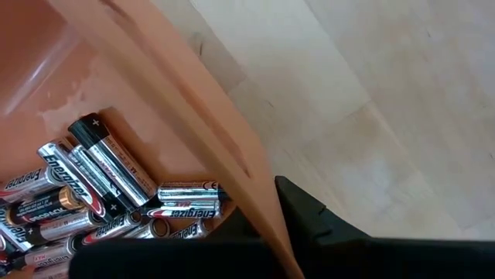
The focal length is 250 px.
Roughly how long would you say the battery near (x=110, y=156) is in centimetres? Round it. Answer in a sentence.
Answer: It comes to about 6 cm.
Say the depth of the battery near (x=110, y=156). Measure in centimetres. Round it. Answer in a sentence.
Answer: I'd say 13 cm.
